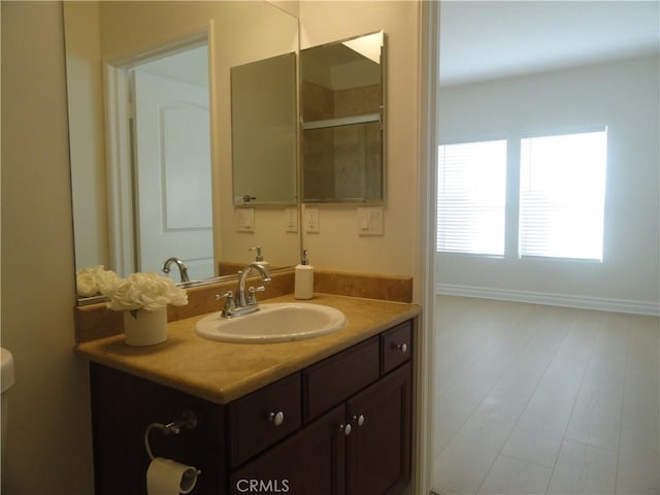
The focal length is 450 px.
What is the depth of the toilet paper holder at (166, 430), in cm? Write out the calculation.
Edges: (145, 451), (194, 412)
Physical size ≈ 13.9 cm
Apparent size = √((194 − 145)² + (451 − 412)²) = 63 px
Distance from the camera = focal length × physical size / apparent size = 450 × 13.9 / 63 = 99.3 cm
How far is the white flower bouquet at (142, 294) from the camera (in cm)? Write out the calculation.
Edges: (107, 294), (187, 294)
Physical size ≈ 20.7 cm
Apparent size = 187 − 107 = 80 px
Distance from the camera = focal length × physical size / apparent size = 450 × 20.7 / 80 = 116.4 cm
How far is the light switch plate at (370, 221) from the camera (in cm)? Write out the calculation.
Edges: (370, 207), (370, 236)
Physical size ≈ 11.7 cm
Apparent size = 236 − 207 = 29 px
Distance from the camera = focal length × physical size / apparent size = 450 × 11.7 / 29 = 181.6 cm
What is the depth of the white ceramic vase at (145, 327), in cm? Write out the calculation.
Edges: (123, 327), (167, 327)
Physical size ≈ 11.5 cm
Apparent size = 167 − 123 = 44 px
Distance from the camera = focal length × physical size / apparent size = 450 × 11.5 / 44 = 117.6 cm
